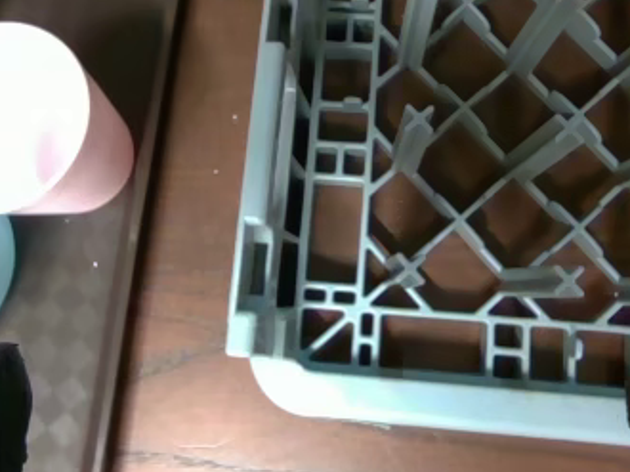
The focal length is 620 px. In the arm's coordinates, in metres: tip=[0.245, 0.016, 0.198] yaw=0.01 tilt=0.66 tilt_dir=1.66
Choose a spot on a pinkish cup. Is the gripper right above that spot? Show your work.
Pinkish cup: at (14, 128)
Where the gripper would land: (348, 342)
Offset right in the image ~ -0.148 m
Offset up in the image ~ 0.092 m
Image right, in the arm's axes = (cos(yaw), sin(yaw)) = (cos(0.01), sin(0.01)) = (1.000, 0.010)
Image up, in the arm's axes = (-sin(yaw), cos(yaw)) = (-0.010, 1.000)
Move = offset right * image right + offset up * image up = -0.148 * (1.000, 0.010) + 0.092 * (-0.010, 1.000) = (-0.149, 0.091) m
Target = tip + move = (0.245, 0.016) + (-0.149, 0.091) = (0.096, 0.107) m
Distance to move = sqrt((-0.149)**2 + 0.091**2) = 0.175 m
Lined up (within 0.02 m)? 0.175 >= 0.02, so no
